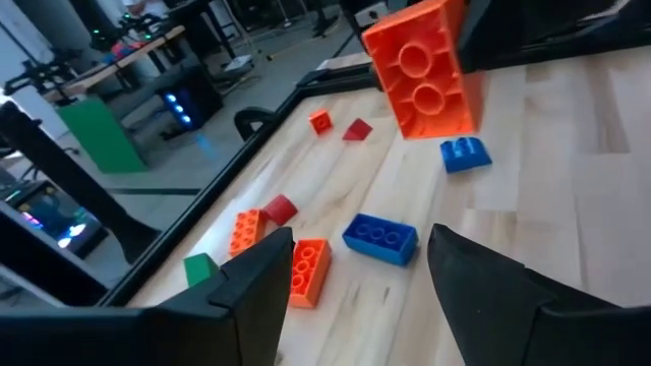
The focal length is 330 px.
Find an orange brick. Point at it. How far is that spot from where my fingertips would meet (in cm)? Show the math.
Where the fingertips would meet: at (359, 243), depth ~ 11.0 cm
Orange brick: at (310, 263), depth ~ 31.4 cm
Forward = object depth - fingertip depth = 31.4 - 11.0 = 20.4 cm
Right of the fingertips ~ -2.7 cm
Down from the fingertips ~ 5.5 cm
Total distance = sqrt(forward**2 + right**2 + down**2) = sqrt(20.4**2 + (-2.7)**2 + 5.5**2) = 21.3 cm
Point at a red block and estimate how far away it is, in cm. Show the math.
Pixel: (281, 209)
Opposite edges: (271, 219), (289, 201)
Span in pixels = sqrt((289 - 271)**2 + (219 - 201)**2) = 25 px
Real span ~ 3.1 cm
Depth = focal length * real span / span in pixels = 330 * 3.1 / 25 = 40.9 cm
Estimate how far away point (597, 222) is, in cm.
26.3
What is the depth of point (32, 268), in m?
1.14
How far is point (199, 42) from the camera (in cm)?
471.7
